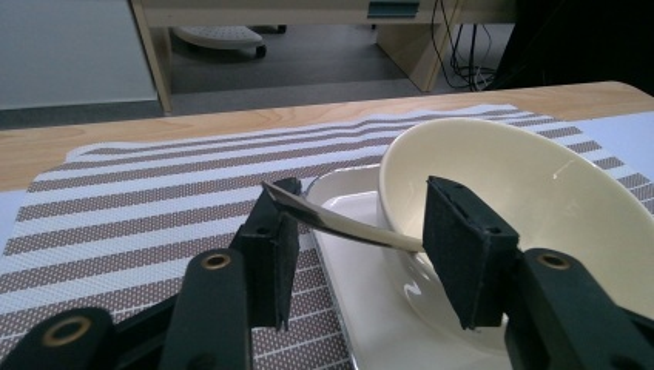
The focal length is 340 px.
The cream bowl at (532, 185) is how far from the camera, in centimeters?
About 18.7 cm from the camera.
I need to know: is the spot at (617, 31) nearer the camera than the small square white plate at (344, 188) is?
No
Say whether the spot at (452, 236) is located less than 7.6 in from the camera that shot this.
Yes
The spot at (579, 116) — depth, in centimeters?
38.4 cm.
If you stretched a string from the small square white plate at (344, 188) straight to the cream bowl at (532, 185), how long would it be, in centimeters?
About 11.1 cm.
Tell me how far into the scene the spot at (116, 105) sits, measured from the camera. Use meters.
It's 1.220 m away.
